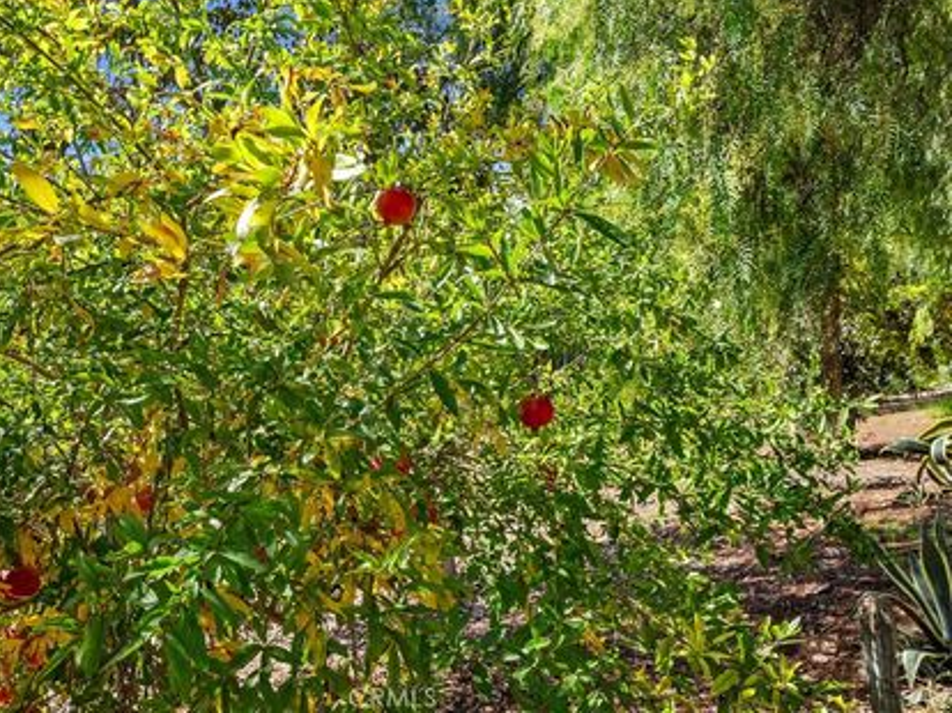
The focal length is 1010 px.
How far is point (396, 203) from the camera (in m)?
1.433
